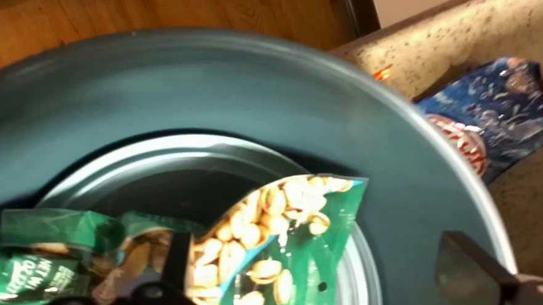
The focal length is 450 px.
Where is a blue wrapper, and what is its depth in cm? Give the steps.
Position in the image: (492, 110)
Opposite edges: (469, 73), (526, 156)
Apparent size = √((526 - 469)² + (156 - 73)²) = 101 px
Physical size ≈ 7.5 cm
Distance = focal length · physical size / apparent size = 450 · 7.5 / 101 = 33.4 cm
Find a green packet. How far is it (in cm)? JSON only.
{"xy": [268, 254], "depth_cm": 22.8}
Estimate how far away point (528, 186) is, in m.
0.357
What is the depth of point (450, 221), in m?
0.213
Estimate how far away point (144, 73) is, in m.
0.169
